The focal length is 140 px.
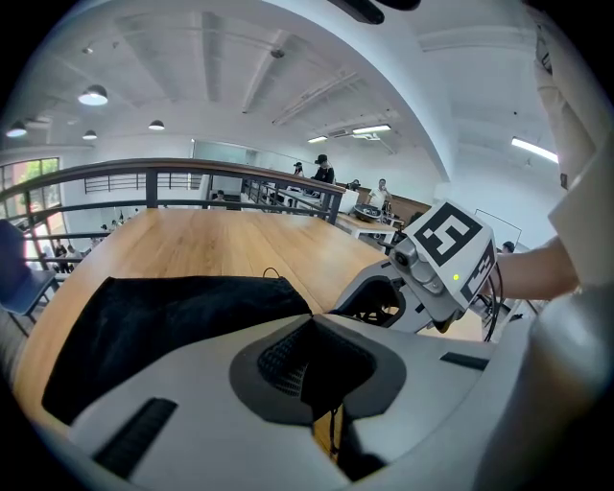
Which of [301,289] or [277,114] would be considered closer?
[301,289]

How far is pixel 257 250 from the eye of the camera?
15.27 inches

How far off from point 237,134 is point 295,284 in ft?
21.222

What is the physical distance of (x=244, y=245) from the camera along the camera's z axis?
400 millimetres

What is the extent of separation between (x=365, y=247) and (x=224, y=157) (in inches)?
253.79

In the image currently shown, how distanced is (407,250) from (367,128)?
4391mm

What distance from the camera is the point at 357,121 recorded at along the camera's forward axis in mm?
3369

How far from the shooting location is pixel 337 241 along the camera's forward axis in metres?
0.616

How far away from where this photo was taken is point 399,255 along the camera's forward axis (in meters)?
0.145

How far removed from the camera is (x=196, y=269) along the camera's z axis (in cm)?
25.4

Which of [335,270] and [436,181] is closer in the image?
[335,270]

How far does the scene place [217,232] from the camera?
1.401 feet

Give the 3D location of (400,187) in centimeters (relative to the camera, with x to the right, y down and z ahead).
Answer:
(279.8, -170.9, 378.4)

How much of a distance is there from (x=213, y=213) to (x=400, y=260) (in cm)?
70.3

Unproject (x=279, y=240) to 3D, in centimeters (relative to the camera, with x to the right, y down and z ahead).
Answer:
(-9.6, -1.3, 48.9)

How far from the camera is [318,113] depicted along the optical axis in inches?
142.61

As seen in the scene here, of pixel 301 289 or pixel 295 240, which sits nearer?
pixel 301 289
